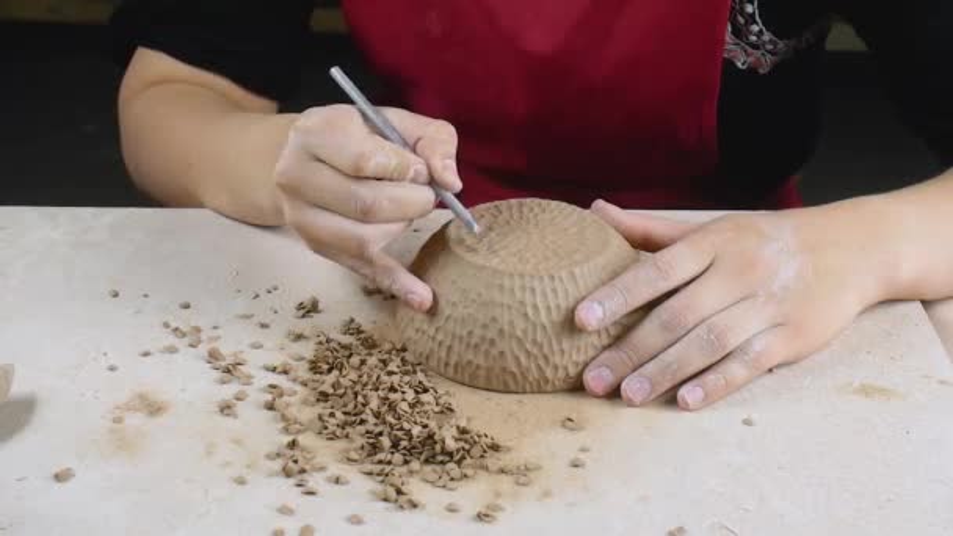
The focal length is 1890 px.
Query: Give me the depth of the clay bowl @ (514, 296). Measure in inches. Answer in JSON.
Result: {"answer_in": 38.4}
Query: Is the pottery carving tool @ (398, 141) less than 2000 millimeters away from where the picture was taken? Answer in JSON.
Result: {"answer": true}
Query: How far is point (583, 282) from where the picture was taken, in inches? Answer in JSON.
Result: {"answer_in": 38.6}
